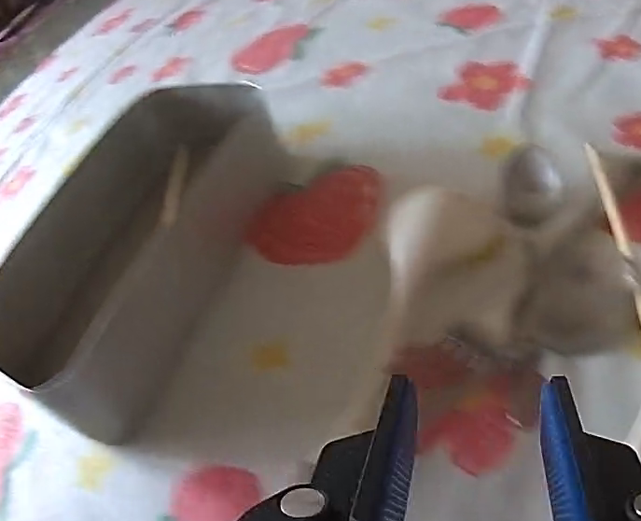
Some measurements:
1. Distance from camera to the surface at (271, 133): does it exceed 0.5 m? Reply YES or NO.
NO
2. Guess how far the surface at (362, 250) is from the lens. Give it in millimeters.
287 mm
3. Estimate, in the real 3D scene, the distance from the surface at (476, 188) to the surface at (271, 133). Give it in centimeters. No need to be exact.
12 cm
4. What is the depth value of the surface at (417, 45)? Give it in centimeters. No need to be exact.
40 cm
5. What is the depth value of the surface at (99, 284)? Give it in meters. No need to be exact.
0.34 m
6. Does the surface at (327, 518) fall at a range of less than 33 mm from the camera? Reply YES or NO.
NO
